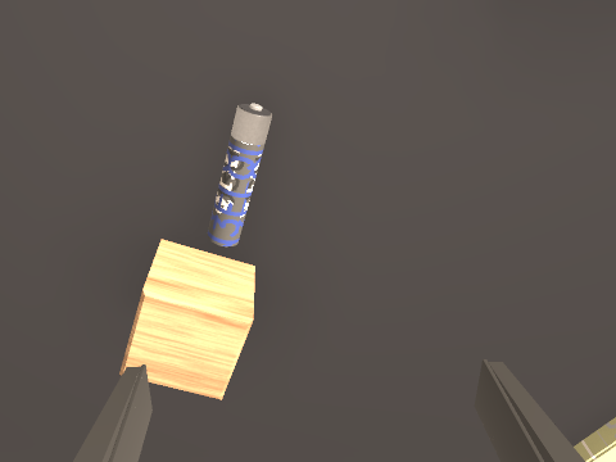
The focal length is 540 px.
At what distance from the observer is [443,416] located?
223 mm

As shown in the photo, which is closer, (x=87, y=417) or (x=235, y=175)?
(x=235, y=175)

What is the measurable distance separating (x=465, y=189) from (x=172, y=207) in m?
0.10

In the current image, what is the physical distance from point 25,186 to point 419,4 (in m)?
0.13

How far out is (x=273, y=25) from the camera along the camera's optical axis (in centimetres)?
15.1

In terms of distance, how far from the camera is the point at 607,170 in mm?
179

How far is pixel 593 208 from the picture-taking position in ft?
0.61

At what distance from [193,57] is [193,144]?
2.6 centimetres

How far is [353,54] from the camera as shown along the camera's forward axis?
0.16 metres

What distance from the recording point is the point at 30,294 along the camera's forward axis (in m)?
0.18

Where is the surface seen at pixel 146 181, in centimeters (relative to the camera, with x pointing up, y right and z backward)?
(1.6, -5.1, -16.9)

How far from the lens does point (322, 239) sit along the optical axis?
0.599 ft

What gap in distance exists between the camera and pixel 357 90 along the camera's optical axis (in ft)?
0.53

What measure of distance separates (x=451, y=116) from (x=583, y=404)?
0.14m

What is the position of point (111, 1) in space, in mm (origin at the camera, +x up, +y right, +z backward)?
(63, -54, -145)
